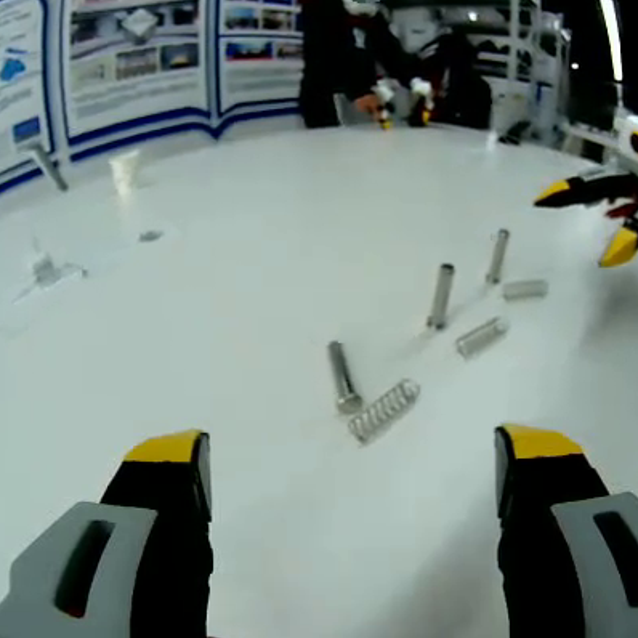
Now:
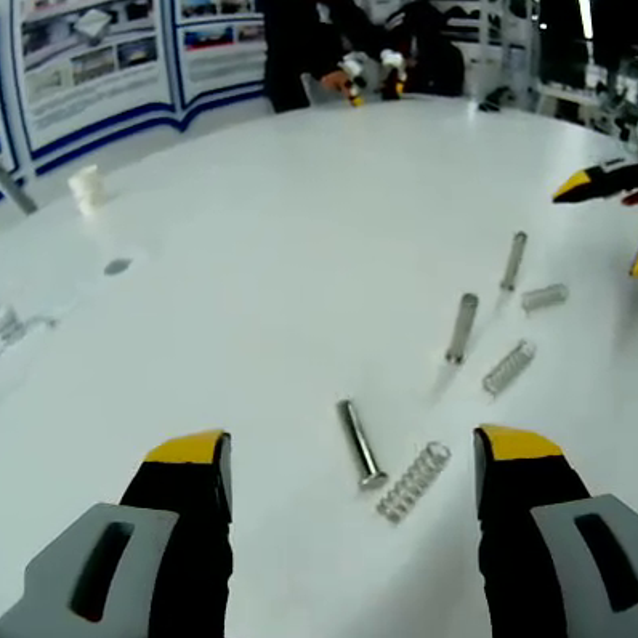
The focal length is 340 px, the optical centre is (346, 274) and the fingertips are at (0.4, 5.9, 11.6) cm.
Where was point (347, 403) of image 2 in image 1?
[335, 344]
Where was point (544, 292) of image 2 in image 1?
[524, 283]
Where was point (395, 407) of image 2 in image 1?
[376, 354]
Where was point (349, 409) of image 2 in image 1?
[336, 348]
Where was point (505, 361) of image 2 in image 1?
[478, 330]
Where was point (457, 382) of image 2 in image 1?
[434, 343]
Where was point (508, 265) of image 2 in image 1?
[493, 260]
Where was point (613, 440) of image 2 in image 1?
[579, 409]
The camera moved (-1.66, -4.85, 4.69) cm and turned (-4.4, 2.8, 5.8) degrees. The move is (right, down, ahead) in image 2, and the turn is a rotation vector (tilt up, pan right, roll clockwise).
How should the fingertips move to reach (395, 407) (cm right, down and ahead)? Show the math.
In image 1: (376, 354)
Lens distortion: too large to triangulate
Depth ≈ 20.9 cm
Right of the camera ≈ 3.2 cm
Down from the camera ≈ 8.7 cm
Offset = (right, down, depth) - fingertips = (3.2, 8.7, 20.9) - (0.4, 5.9, 11.6) = (2.8, 2.8, 9.3) cm
Between the fingers? no
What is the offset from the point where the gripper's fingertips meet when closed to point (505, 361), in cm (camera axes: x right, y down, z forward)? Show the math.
In image 1: (478, 330)
Lens distortion: too large to triangulate
Depth ≈ 21.9 cm
Right of the camera ≈ 11.4 cm
Down from the camera ≈ 6.2 cm
Offset = (right, down, depth) - fingertips = (11.4, 6.2, 21.9) - (0.4, 5.9, 11.6) = (11.0, 0.3, 10.3) cm
Between the fingers? no
